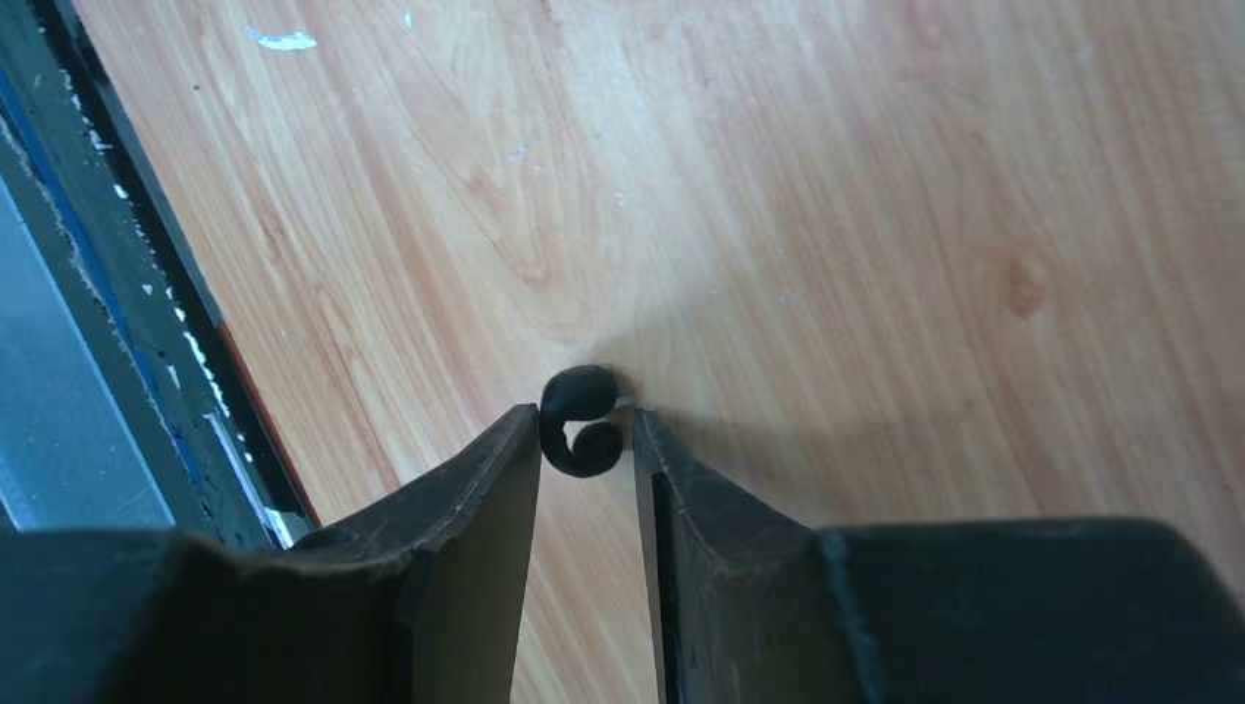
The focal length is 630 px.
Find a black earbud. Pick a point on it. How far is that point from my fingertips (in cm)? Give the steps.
Where the fingertips would meet: pixel (590, 425), depth ≈ 14.9 cm
Black earbud: pixel (582, 392), depth ≈ 14.5 cm
Ahead = object depth − fingertip depth = 14.5 − 14.9 = -0.4 cm
Right of the fingertips ≈ -0.2 cm
Down from the fingertips ≈ -0.8 cm
Straight-line distance = √(ahead² + right² + down²) = √((-0.4)² + (-0.2)² + (-0.8)²) = 0.9 cm
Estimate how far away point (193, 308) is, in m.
0.279
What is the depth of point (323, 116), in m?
0.183
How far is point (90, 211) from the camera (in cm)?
29.8
